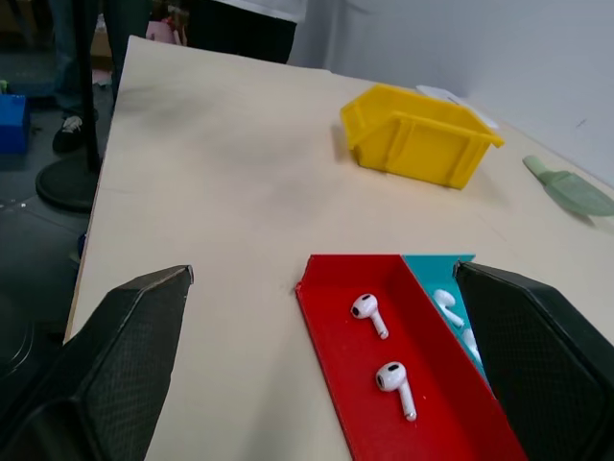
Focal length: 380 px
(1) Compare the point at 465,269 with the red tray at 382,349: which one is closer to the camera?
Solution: point at 465,269
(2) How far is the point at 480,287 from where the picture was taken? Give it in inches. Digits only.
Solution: 3.6
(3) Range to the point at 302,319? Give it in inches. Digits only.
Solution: 10.6
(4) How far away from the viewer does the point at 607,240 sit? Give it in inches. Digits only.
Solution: 20.6
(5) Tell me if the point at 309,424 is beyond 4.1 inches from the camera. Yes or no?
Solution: Yes
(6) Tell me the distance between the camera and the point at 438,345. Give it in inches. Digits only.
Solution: 9.2
